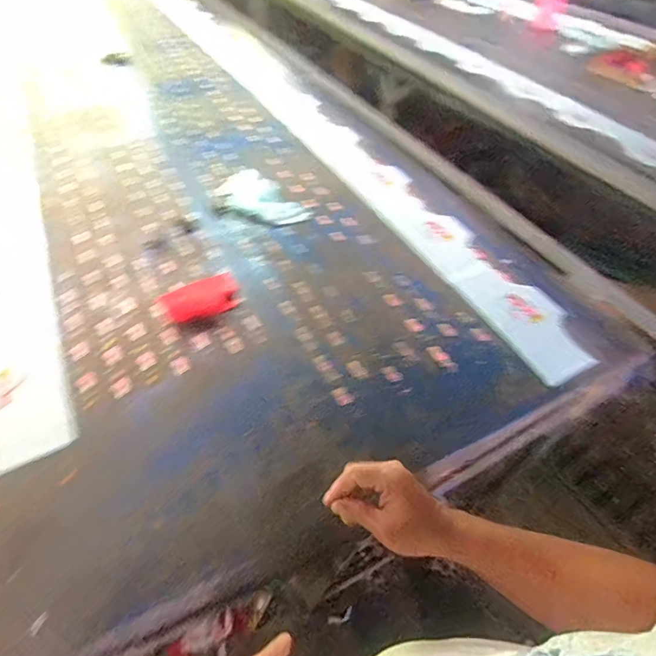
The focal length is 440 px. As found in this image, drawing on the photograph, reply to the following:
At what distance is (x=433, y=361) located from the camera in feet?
2.658

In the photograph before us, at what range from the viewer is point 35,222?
104.9 cm

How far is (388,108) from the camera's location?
7.257ft

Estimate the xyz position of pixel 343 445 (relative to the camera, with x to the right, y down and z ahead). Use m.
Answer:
(0.024, 0.189, 0.702)

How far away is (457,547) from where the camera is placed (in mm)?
469

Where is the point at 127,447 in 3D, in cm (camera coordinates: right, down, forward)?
(-31.9, 19.0, 69.0)

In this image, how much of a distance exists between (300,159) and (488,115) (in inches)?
32.05

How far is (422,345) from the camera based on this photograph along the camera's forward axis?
2.715ft

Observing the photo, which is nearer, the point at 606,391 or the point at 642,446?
the point at 606,391

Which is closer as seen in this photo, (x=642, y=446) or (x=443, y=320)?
(x=443, y=320)

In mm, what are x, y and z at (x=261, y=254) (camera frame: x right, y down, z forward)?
(-153, -169, 993)

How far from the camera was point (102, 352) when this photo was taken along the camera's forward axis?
785mm

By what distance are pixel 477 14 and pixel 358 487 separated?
260.7 cm

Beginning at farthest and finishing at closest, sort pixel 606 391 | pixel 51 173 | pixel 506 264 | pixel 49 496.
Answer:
pixel 51 173
pixel 506 264
pixel 606 391
pixel 49 496

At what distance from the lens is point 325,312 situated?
87.1 centimetres

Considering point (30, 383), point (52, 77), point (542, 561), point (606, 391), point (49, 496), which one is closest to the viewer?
point (542, 561)

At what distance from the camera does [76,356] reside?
77.7 centimetres

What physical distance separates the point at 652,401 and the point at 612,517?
1.609 ft

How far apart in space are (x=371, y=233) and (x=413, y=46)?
1624mm

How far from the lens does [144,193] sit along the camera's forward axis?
1137 mm

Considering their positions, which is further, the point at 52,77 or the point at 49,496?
the point at 52,77

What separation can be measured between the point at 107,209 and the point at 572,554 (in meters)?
1.158

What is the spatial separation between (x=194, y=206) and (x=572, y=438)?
1.708 meters
